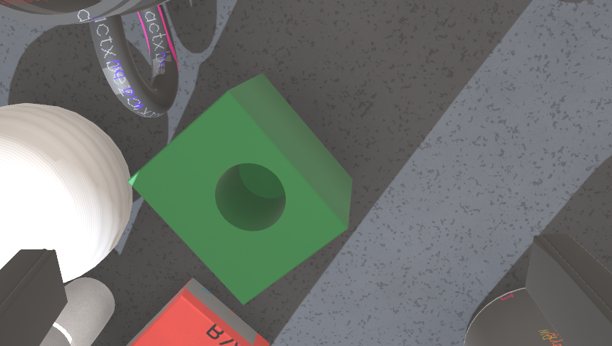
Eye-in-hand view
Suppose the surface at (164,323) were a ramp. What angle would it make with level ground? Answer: ~0°
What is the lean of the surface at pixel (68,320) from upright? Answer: ~1°
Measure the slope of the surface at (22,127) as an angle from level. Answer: ~63°
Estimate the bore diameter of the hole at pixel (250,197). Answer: ~2.4 cm
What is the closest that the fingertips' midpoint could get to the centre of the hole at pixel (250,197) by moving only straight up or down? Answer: ~2.4 cm
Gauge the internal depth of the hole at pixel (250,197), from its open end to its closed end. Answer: ~3.4 cm
